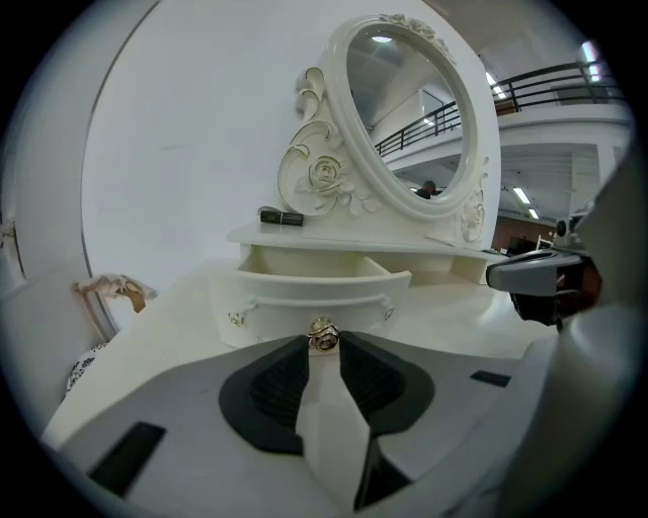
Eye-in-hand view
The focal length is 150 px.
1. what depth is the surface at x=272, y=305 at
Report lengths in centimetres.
Roughly 10.3 cm.
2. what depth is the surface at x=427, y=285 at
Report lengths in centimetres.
Roughly 29.5 cm.
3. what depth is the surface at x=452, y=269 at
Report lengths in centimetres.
Roughly 39.4 cm.
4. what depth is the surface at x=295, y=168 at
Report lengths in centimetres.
Roughly 24.1 cm.
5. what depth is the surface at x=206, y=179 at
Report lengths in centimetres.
Roughly 23.6 cm.
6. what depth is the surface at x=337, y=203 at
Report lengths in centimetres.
Roughly 28.2 cm.
